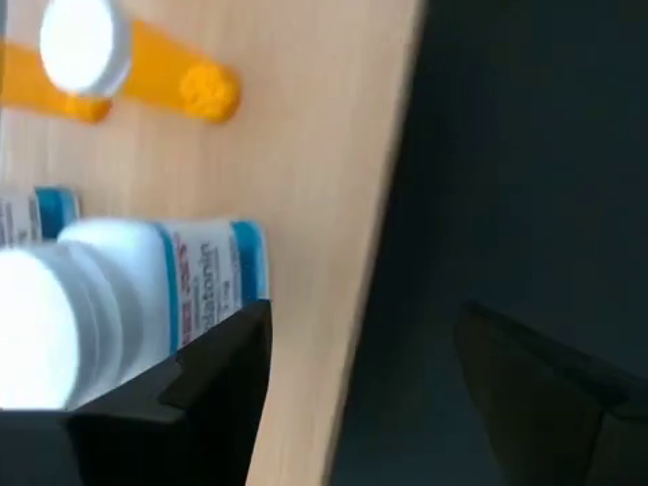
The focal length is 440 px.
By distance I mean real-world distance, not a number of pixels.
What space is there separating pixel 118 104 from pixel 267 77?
0.071 metres

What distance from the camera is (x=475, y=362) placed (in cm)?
9.3

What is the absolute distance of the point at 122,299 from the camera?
0.104 meters

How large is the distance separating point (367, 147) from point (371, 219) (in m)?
0.024

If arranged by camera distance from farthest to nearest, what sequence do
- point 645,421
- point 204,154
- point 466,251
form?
point 466,251
point 204,154
point 645,421

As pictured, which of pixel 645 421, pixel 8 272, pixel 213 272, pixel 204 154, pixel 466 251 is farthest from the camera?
pixel 466 251

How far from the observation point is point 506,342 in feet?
0.264

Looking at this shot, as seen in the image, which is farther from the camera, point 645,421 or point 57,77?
point 57,77

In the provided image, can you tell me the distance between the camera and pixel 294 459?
0.159 metres

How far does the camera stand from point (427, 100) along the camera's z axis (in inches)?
9.24

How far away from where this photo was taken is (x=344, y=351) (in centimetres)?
15.1

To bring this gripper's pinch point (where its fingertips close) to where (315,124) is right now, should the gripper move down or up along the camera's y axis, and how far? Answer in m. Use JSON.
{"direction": "up", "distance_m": 0.061}

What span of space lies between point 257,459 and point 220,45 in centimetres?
15.7

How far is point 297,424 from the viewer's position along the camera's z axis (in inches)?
6.21

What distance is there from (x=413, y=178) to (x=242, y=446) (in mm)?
185

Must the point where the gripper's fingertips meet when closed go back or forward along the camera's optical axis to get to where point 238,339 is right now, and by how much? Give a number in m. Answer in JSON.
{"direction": "back", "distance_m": 0.027}

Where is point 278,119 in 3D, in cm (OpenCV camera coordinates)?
(-1.6, -4.4, 15.5)

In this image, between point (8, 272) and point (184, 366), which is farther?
point (8, 272)

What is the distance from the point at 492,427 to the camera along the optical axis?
87mm

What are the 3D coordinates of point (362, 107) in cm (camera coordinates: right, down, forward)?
(1.2, -4.5, 14.4)

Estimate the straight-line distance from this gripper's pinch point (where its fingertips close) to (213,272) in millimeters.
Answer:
51

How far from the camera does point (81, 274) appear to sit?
0.099m

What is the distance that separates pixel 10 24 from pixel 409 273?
9.08 inches

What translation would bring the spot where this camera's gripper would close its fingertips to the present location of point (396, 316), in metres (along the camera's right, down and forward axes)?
(0.032, 0.022, 0.138)

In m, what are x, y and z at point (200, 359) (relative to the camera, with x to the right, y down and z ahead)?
(-0.021, 0.020, 0.074)

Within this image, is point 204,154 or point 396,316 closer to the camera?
point 204,154
